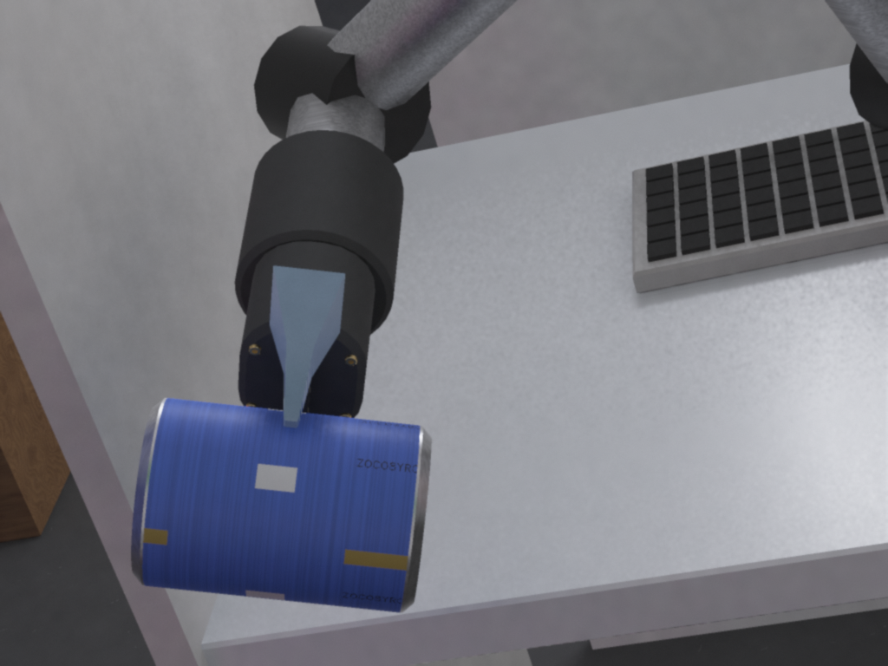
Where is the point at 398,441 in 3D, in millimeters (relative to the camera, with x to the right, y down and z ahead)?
(-18, 42, 812)

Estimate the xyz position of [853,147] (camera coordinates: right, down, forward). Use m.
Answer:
(0.235, -0.106, 1.208)

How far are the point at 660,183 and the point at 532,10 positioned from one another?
462 millimetres

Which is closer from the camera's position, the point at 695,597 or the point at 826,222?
the point at 695,597

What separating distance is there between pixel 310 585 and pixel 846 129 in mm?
554

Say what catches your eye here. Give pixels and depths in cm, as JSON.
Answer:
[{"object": "can", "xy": [281, 506], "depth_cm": 79.4}]

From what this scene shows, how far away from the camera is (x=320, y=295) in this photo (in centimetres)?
82.7

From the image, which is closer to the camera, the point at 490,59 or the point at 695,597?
the point at 695,597

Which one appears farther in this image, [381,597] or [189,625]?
[189,625]

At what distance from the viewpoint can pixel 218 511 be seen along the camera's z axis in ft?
2.604

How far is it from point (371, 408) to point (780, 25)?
653 millimetres

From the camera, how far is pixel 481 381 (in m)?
1.132

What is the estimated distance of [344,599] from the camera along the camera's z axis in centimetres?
81.4

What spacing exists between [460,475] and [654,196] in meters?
0.251

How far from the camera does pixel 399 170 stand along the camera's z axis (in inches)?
54.97

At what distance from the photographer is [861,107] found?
1.017m

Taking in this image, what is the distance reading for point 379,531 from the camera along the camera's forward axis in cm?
79.6

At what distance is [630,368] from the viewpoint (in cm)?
110.2
